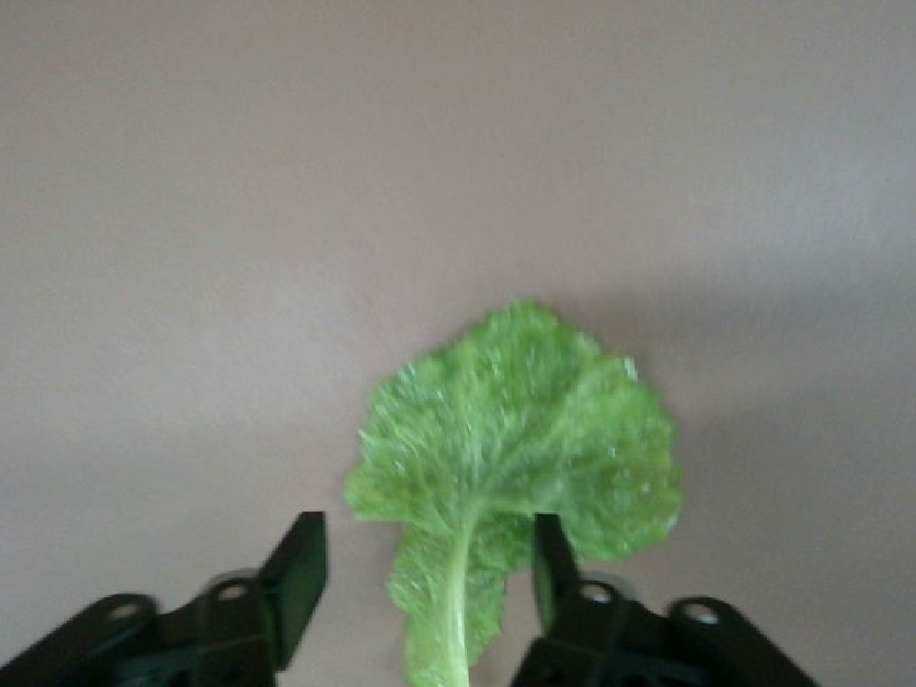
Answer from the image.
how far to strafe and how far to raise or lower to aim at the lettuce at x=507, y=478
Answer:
1.1 inches right, then 0.2 inches up
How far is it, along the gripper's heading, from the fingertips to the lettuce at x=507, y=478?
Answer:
around 2.3 inches
